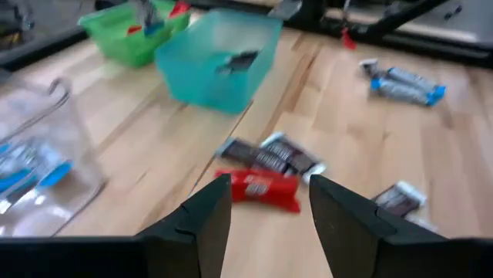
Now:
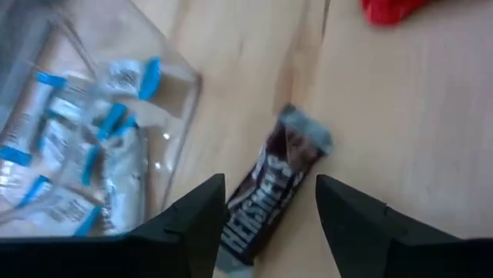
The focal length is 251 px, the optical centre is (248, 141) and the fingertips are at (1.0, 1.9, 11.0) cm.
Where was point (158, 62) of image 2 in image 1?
[74, 162]
